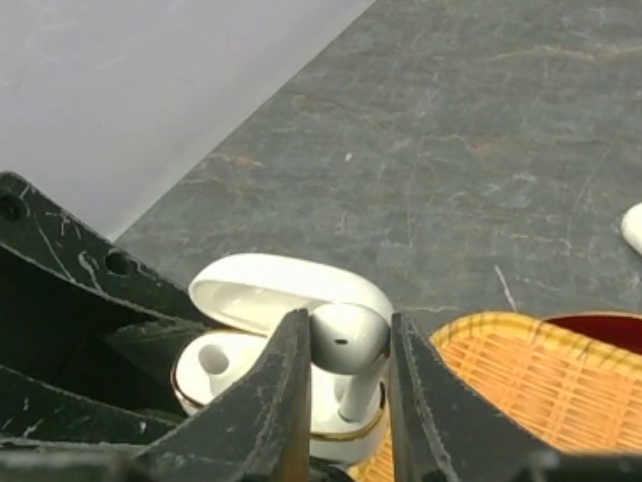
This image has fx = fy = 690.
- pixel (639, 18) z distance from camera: 0.655 metres
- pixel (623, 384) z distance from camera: 0.409 metres
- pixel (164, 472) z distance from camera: 0.070 metres
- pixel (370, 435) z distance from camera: 0.165 metres
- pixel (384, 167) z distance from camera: 0.636 metres
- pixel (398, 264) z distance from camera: 0.559 metres
